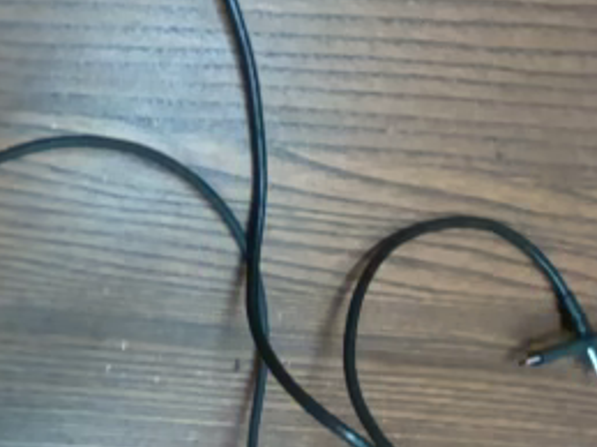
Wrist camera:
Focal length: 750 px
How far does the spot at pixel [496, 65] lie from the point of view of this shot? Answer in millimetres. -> About 330 mm.
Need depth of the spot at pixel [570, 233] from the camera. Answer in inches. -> About 13.9 in.
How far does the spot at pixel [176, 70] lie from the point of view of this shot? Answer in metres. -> About 0.282 m.
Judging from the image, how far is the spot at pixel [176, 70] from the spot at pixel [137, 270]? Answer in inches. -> About 3.1 in.
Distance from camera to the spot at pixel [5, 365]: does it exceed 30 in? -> No.
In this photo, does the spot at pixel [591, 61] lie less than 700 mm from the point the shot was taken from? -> Yes.
